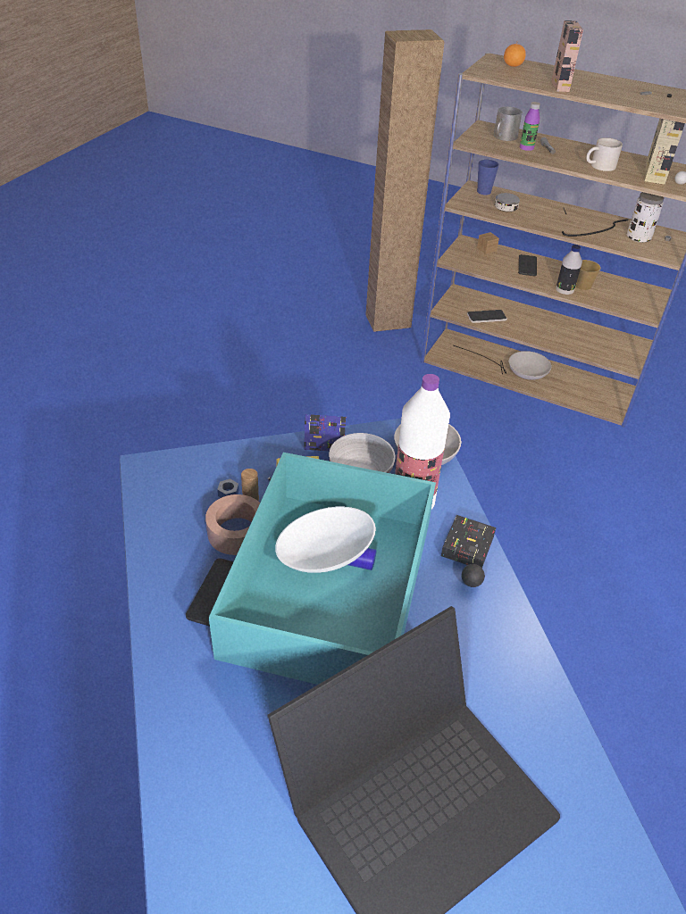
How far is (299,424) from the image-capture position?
2961mm

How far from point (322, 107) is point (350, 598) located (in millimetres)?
3929

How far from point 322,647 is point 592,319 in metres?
2.77

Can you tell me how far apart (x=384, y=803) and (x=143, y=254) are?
323.1cm

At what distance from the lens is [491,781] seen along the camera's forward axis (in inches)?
46.54

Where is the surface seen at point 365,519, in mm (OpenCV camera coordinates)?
(43, 116, 1474)

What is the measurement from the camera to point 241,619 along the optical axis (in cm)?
138.7

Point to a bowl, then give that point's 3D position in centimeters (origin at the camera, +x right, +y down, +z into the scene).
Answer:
(363,452), at (4.5, -1.1, 169.3)

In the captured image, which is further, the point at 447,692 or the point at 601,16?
the point at 601,16

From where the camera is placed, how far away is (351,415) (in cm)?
301.1

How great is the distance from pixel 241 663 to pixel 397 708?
0.29 m

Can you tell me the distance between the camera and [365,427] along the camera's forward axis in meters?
1.78

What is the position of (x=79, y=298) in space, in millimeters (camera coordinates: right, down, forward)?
(-1175, -708, 3528)

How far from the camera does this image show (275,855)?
1.11 m

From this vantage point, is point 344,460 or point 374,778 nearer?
point 374,778

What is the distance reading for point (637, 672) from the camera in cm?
223.8

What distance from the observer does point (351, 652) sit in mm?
1217

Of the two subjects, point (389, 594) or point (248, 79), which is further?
point (248, 79)
